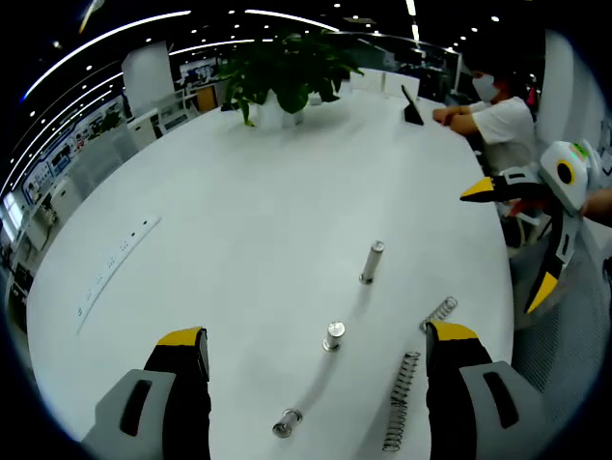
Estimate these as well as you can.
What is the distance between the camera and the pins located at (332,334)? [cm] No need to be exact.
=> Approx. 12 cm.
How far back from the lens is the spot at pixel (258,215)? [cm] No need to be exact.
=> Approx. 29 cm.
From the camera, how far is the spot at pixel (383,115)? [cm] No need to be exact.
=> Approx. 63 cm.
